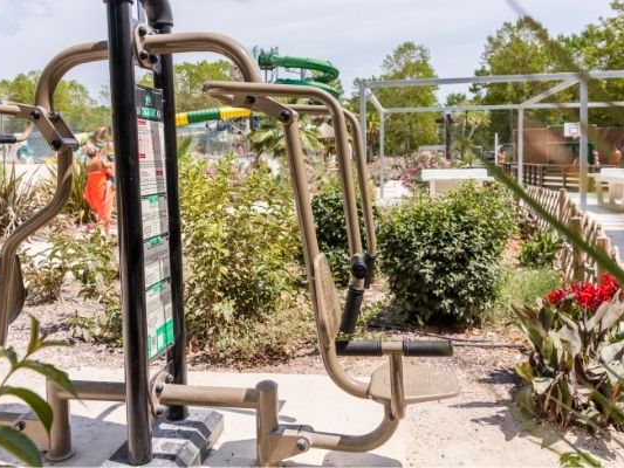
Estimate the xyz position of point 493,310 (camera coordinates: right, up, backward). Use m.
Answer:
(1.42, -0.60, -5.28)

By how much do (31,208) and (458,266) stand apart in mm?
7846

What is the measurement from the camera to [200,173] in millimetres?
5382

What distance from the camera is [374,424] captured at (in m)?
3.29

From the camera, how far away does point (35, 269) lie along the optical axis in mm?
6073

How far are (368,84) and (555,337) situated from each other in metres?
7.69

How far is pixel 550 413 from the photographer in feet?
10.8

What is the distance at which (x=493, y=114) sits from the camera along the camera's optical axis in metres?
24.1

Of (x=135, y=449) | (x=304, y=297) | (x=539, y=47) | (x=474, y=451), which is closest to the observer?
(x=539, y=47)

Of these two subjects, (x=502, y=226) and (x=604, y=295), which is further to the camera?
(x=502, y=226)

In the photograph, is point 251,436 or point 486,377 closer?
point 251,436

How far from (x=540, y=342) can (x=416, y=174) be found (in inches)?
491

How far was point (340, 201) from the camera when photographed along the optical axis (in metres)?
6.67

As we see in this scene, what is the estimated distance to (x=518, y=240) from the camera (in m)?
9.13

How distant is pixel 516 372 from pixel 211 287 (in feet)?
6.80

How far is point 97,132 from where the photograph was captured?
9375 millimetres

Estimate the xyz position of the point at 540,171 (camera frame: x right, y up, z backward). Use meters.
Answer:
(5.21, 1.43, -15.39)

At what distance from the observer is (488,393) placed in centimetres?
380

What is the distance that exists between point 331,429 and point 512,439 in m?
0.85

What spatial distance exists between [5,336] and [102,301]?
2272mm

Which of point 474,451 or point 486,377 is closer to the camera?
point 474,451

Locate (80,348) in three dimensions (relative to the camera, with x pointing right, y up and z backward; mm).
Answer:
(-1637, -806, -4741)

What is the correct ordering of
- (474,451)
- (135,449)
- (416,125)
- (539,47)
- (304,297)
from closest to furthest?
(539,47), (135,449), (474,451), (304,297), (416,125)
